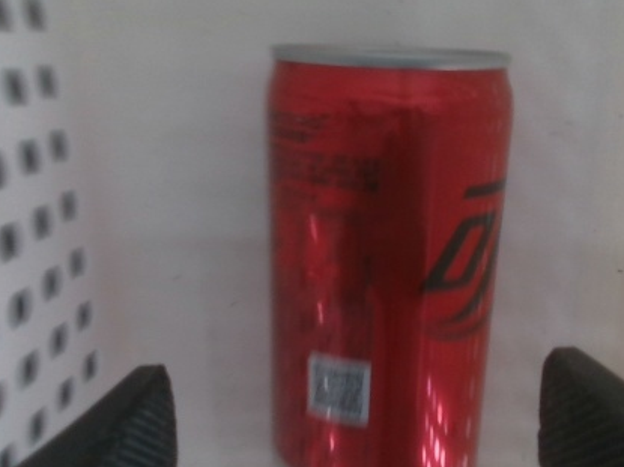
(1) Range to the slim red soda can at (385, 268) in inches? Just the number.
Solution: 6.1
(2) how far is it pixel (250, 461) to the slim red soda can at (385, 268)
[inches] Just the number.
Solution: 4.1
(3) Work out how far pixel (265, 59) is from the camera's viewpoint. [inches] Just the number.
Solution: 7.7
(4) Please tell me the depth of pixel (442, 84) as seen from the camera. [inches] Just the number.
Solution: 6.0
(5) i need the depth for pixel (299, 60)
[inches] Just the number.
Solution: 6.3
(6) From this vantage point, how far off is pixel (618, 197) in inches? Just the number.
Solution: 7.8
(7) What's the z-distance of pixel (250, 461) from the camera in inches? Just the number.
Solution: 8.9
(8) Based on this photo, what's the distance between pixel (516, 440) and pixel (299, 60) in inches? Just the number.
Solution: 5.6
